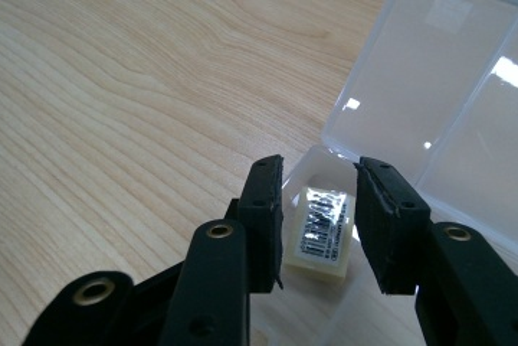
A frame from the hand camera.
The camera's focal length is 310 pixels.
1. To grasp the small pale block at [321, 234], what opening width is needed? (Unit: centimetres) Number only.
1.7
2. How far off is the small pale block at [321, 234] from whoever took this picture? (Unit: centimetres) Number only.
9.4
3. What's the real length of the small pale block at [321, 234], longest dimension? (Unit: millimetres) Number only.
25
